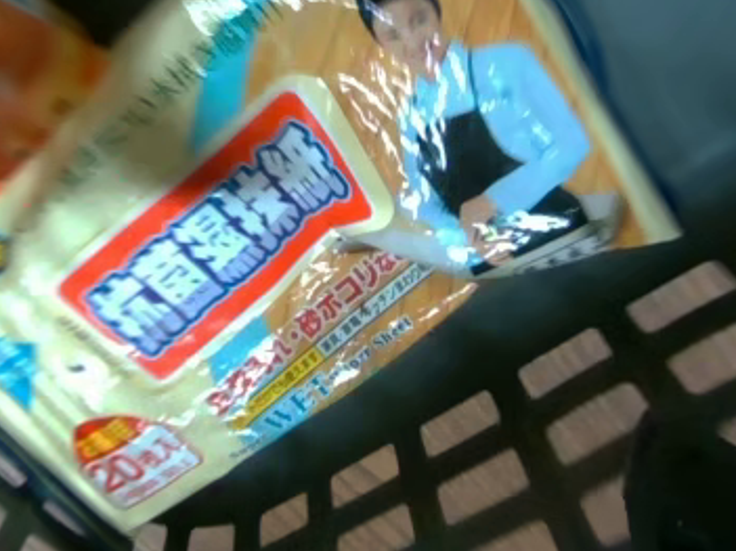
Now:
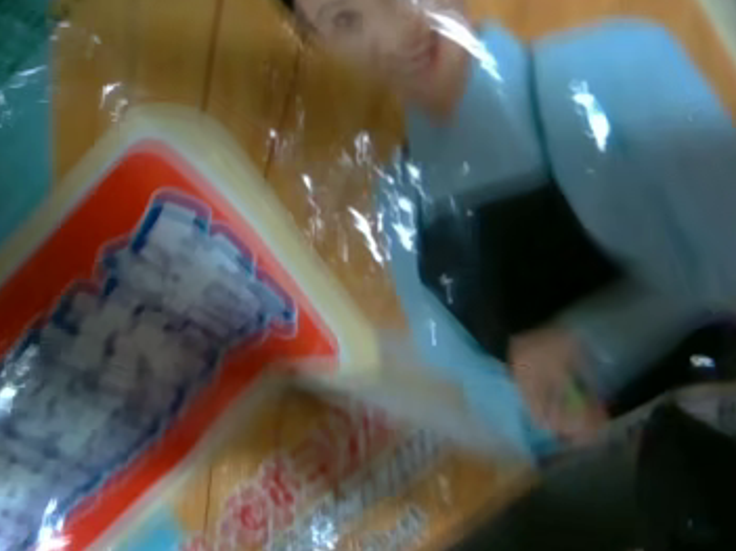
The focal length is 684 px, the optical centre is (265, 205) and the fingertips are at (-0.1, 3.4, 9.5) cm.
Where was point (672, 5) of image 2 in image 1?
[531, 38]
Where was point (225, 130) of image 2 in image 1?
[328, 90]
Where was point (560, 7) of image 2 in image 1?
[483, 36]
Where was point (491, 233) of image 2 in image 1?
[450, 136]
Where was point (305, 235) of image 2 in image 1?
[360, 147]
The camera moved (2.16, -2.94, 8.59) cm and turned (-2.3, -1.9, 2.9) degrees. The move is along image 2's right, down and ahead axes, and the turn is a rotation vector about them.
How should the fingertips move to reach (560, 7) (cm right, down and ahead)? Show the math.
Match in image 1: (483, 36)
Lens distortion: small
Corrected for the turn = (483, 36) rotated by (2.3, 1.9, -2.9) degrees = (501, -7)
Shift in x = 501 - 560 = -59 px
Pixels from centre = 501 - 265 = 236 px
Depth = (focal length · move right - pixels from centre · move ahead) / shift = (684 · 2.16 - 236 · 8.59) / (-59) = (1477.44 - 2027.24) / (-59) = -549.8 / (-59) = 9.3 cm
Right of the camera = (x - centre x) · depth / focal length = (560 - 265) · 9.3 / 684 = 4.0 cm
Down from the camera = (y - centre y) · depth / focal length = (7 - 205) · 9.3 / 684 = -2.7 cm
From the fingertips = (right, down, depth) - fingertips = (4.0, -2.7, 9.3) - (-0.1, 3.4, 9.5) = (4.1, -6.1, -0.2) cm
Between the fingers? no
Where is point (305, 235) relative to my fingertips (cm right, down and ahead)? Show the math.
Match in image 1: (360, 147)
Lens distortion: small
Corrected for the turn = (360, 147) rotated by (2.3, 1.9, -2.9) degrees = (380, 114)
Shift in y = 114 - 235 = -121 px
Pixels from centre = 114 - 205 = -91 px
Depth = (focal length · move down - pixels from centre · move ahead) / shift = (684 · (-2.94) - (-91) · 8.59) / (-121) = (-2010.96 - (-781.69)) / (-121) = -1229.27 / (-121) = 10.2 cm
Right of the camera = (x - centre x) · depth / focal length = (305 - 265) · 10.2 / 684 = 0.6 cm
Down from the camera = (y - centre y) · depth / focal length = (235 - 205) · 10.2 / 684 = 0.4 cm
From the fingertips = (right, down, depth) - fingertips = (0.6, 0.4, 10.2) - (-0.1, 3.4, 9.5) = (0.7, -3.0, 0.7) cm
Between the fingers? no
